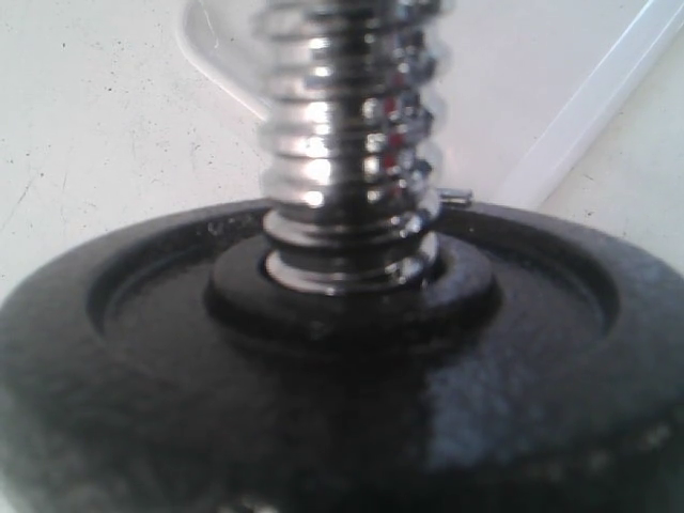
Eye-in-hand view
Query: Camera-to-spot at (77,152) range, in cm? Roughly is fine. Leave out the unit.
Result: 27
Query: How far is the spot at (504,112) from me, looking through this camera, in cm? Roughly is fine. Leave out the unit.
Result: 24
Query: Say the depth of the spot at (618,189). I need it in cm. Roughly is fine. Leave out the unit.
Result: 22
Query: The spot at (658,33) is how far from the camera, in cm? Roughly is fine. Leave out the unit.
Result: 24
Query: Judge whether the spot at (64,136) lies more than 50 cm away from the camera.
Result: No
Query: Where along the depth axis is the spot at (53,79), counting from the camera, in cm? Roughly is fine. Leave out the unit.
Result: 28
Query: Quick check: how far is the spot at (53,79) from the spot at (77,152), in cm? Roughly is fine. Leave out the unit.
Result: 5
